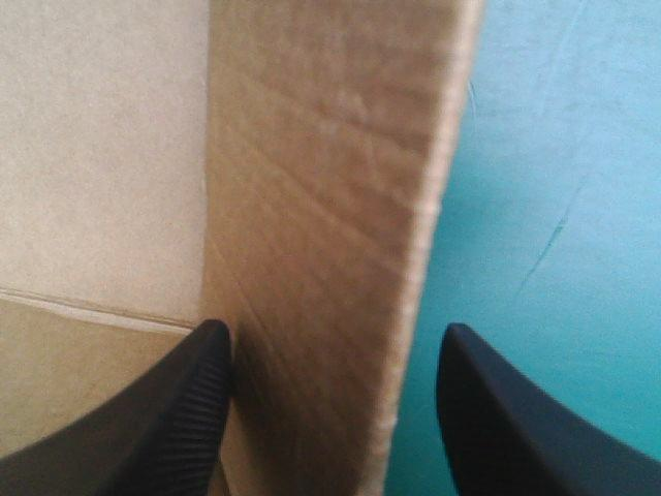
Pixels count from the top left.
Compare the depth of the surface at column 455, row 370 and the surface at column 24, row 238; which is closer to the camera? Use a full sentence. Measured from the camera, the closer of the surface at column 455, row 370 and the surface at column 24, row 238 is the surface at column 455, row 370.
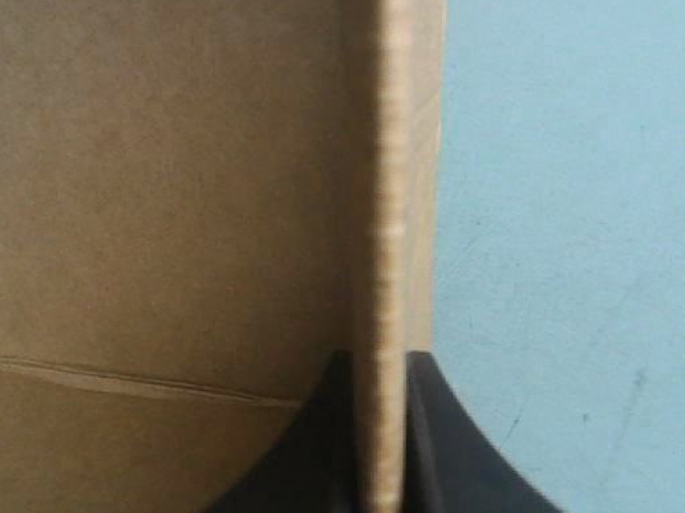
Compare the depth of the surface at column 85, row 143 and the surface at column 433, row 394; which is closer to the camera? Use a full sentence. Measured from the camera, the closer of the surface at column 85, row 143 and the surface at column 433, row 394 is the surface at column 433, row 394.
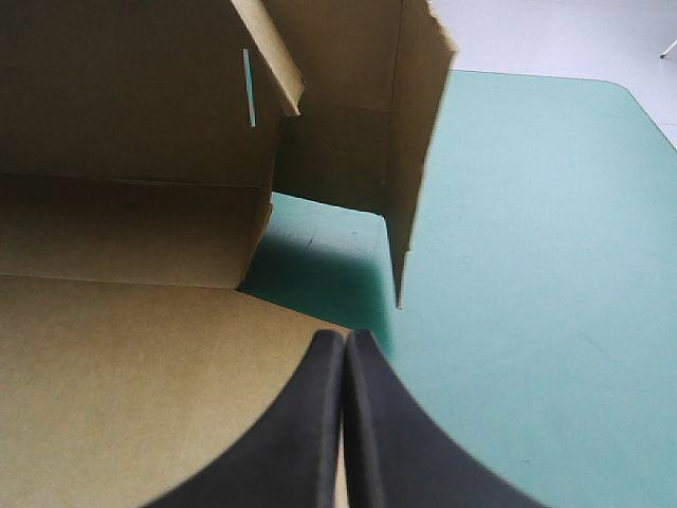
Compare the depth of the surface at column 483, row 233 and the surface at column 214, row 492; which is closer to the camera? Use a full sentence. Measured from the camera, the closer of the surface at column 483, row 233 and the surface at column 214, row 492 is the surface at column 214, row 492.
